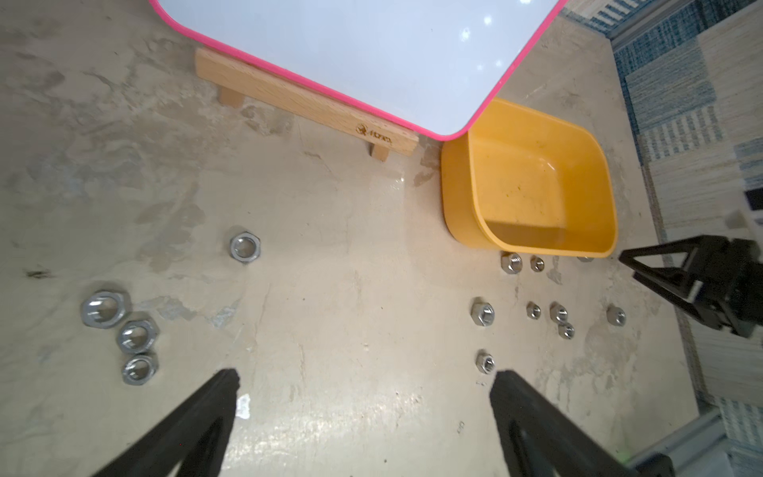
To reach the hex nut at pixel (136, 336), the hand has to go left.
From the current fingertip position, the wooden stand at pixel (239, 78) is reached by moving 9.9 centimeters to the left, 9.4 centimeters up and 16.9 centimeters forward.
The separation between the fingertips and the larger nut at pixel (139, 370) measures 20.0 centimeters.
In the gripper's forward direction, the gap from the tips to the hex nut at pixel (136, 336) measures 8.1 centimeters.
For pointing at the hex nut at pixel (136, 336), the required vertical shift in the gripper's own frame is down.
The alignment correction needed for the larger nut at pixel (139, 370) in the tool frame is 16.8 centimeters to the left and 8.5 centimeters down.
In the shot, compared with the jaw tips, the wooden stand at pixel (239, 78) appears higher.
